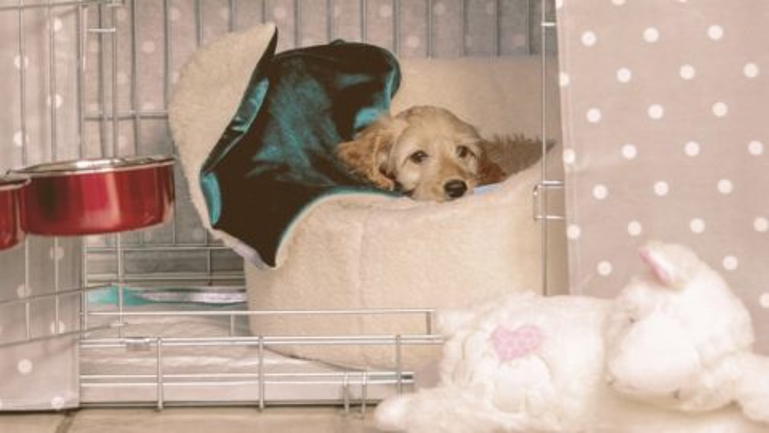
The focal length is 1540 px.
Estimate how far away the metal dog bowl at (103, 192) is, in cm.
208.4
